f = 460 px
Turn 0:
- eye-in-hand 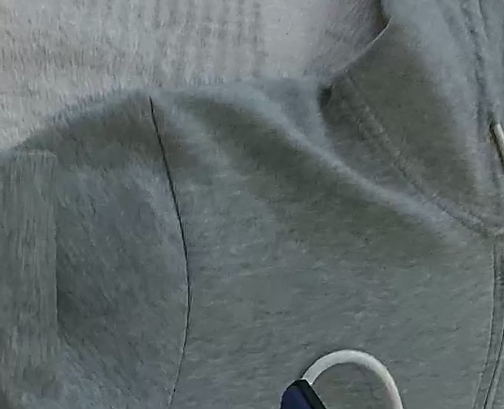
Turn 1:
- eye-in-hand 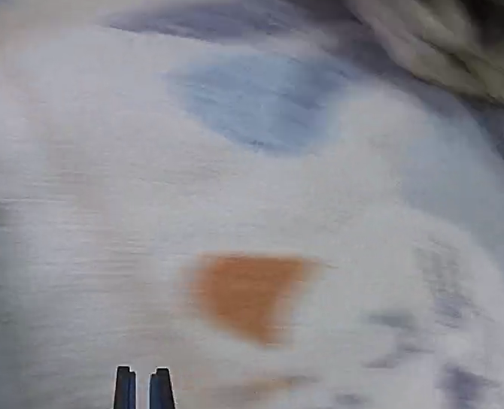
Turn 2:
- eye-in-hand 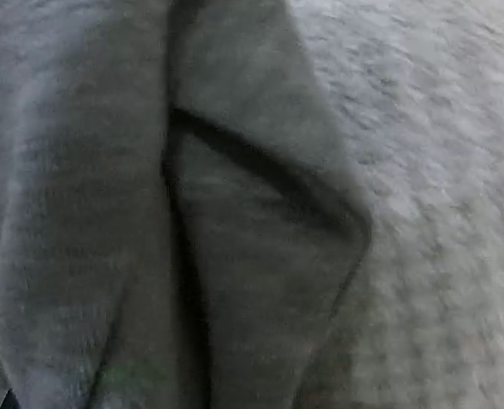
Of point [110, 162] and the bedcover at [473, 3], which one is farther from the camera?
The bedcover at [473, 3].
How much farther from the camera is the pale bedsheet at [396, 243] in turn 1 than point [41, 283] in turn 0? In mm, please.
54 millimetres.
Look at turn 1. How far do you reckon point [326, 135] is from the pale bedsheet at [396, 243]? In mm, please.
71 millimetres.
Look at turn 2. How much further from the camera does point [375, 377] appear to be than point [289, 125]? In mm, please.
36 millimetres.
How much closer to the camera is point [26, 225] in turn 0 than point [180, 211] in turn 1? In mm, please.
39 millimetres.
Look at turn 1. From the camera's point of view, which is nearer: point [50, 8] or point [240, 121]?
Point [240, 121].
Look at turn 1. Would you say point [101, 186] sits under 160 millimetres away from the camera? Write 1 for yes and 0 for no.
0
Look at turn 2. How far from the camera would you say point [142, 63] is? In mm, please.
90 millimetres.
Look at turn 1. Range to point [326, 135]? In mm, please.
251 millimetres.
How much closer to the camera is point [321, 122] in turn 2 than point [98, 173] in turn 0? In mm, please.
79 millimetres.
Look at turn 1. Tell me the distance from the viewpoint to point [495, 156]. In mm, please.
280 millimetres.
